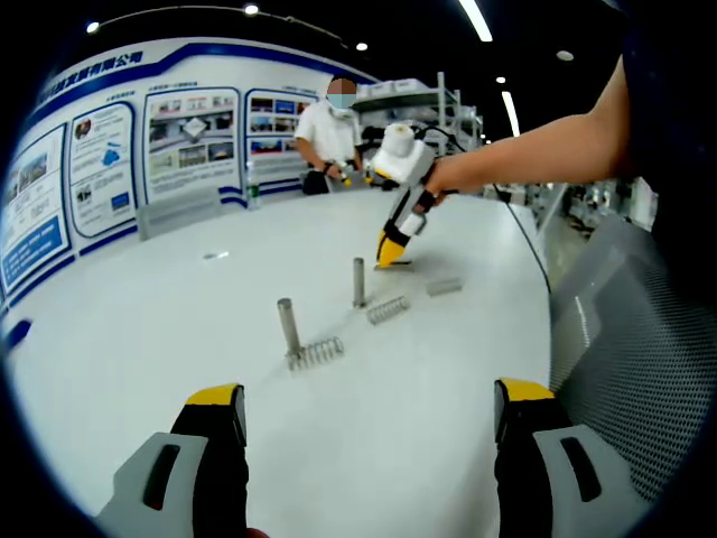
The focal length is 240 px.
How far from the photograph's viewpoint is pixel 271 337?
0.223 metres

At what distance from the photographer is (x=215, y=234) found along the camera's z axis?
60.8cm

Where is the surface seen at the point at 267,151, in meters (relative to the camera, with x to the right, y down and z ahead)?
(-0.993, -1.258, 2.039)

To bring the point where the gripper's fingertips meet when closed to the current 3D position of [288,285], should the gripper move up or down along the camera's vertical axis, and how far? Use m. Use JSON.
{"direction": "up", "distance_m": 0.045}

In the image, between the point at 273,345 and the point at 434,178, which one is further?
the point at 434,178

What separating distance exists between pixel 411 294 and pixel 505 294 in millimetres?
141

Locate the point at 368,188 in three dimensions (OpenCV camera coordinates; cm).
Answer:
(2.3, -61.2, 160.3)

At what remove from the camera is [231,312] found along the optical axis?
259mm

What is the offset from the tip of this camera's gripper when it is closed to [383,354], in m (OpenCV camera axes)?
(0.014, 0.013, 0.091)

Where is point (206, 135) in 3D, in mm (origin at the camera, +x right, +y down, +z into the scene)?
(-1395, -1239, 1478)

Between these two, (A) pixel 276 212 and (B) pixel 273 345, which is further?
(A) pixel 276 212

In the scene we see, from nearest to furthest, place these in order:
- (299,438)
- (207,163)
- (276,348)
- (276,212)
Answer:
1. (299,438)
2. (276,348)
3. (276,212)
4. (207,163)

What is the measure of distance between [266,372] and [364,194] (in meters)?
1.242

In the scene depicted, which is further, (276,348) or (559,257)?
(559,257)

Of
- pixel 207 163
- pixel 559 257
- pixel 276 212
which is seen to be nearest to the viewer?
pixel 276 212

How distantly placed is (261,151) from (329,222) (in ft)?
6.398

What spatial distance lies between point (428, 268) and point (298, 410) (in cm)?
29.5

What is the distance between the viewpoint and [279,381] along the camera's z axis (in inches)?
6.83

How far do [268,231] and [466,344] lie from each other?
1.832 feet

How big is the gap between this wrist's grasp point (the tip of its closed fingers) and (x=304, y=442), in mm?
69

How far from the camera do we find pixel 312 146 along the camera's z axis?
4.374 ft

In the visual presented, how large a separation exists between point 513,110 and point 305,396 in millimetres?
5387

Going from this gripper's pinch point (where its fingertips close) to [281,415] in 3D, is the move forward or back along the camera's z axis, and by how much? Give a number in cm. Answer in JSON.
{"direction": "forward", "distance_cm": 2.9}

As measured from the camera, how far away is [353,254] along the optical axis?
42.9cm

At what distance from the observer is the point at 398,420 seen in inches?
5.65

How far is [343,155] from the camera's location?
4.683 feet

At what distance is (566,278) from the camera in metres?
0.261
